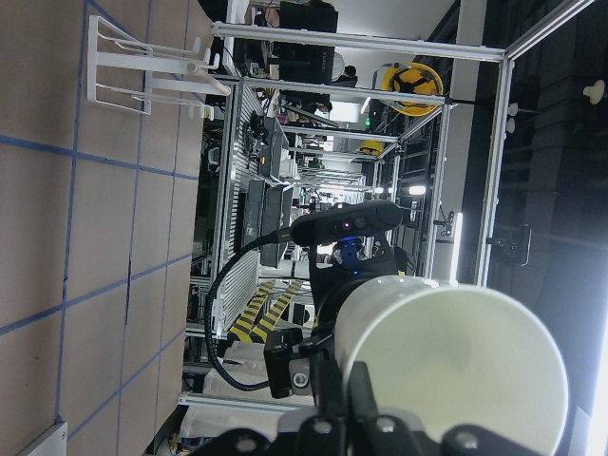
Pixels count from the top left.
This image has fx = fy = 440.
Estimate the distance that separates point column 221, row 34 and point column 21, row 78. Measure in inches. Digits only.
36.3
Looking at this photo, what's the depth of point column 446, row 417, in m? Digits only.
0.200
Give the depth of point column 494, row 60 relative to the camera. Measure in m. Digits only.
1.399
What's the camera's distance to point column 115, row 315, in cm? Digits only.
88.9
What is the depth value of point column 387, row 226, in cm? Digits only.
34.1
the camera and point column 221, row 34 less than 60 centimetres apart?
no
